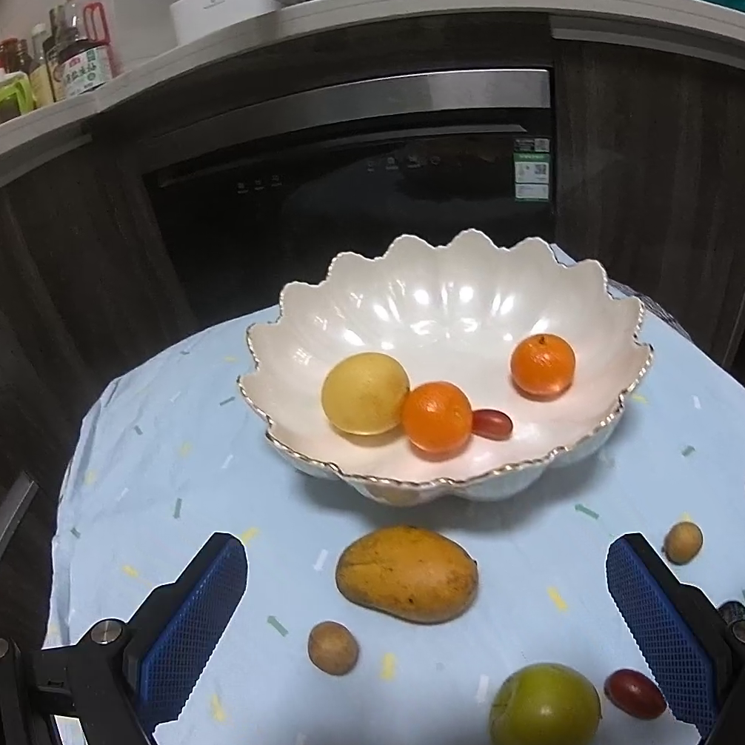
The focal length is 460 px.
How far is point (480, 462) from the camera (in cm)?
29.0
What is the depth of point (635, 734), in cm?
16.0
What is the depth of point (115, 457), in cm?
32.8
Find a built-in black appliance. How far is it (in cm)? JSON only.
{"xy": [357, 203], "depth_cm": 55.6}
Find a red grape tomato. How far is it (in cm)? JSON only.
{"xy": [635, 694], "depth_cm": 16.5}
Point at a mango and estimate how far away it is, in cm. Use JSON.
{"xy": [406, 575], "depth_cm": 21.2}
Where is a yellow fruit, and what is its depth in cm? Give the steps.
Position in the image: (365, 393)
Endpoints: (320, 394), (407, 394)
Apparent size = 407 - 320 = 87 px
True size: about 5.8 cm
Distance from the camera = focal length * true size / apparent size = 460 * 5.8 / 87 = 30.7 cm
